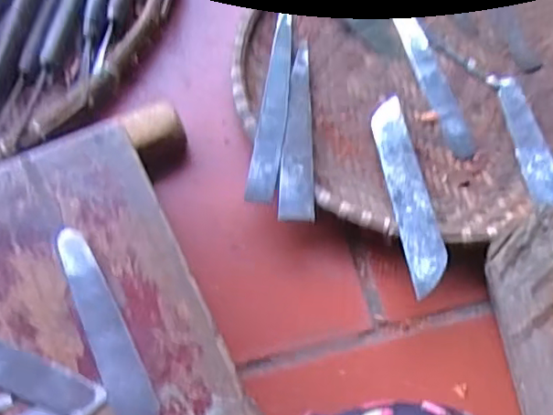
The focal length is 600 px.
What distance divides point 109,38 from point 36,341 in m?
0.275

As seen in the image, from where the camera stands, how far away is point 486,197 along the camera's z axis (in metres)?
0.447

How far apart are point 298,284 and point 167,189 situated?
4.91 inches

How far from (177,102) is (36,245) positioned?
7.10 inches

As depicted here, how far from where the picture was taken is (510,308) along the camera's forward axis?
382 mm

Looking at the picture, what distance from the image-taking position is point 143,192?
0.391 meters

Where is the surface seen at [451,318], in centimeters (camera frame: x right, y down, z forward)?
(12.3, 7.8, 42.0)

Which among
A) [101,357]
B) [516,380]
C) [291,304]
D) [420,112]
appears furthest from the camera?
[420,112]

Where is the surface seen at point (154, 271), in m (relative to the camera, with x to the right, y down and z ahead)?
(-0.073, 0.039, 0.368)

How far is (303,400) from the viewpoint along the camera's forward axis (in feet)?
1.297

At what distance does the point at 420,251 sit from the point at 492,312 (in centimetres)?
7.1

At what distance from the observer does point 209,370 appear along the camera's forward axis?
1.117ft

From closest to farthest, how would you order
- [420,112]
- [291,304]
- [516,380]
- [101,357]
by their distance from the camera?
[101,357] < [516,380] < [291,304] < [420,112]

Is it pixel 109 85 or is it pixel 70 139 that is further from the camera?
pixel 109 85

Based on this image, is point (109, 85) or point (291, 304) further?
point (109, 85)

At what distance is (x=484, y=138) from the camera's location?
0.475 metres

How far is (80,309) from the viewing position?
14.16 inches

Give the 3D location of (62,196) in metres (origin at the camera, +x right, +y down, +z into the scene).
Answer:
(-0.135, -0.007, 0.391)

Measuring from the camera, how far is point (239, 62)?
50.0 cm

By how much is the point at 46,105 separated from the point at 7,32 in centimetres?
7.6

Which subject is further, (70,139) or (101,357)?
(70,139)

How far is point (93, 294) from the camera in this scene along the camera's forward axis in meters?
0.362

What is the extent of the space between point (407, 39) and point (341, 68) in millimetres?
64
